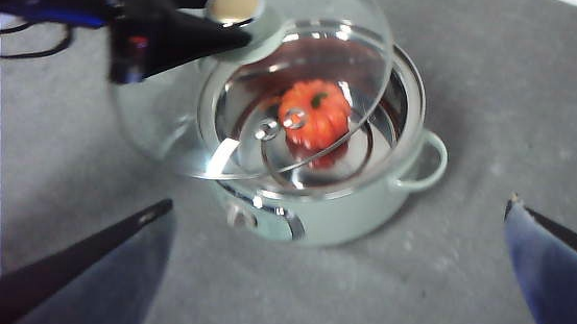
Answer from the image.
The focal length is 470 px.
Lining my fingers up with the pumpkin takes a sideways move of 3.0 cm to the left.
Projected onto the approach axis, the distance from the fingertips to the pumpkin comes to 36.0 cm.
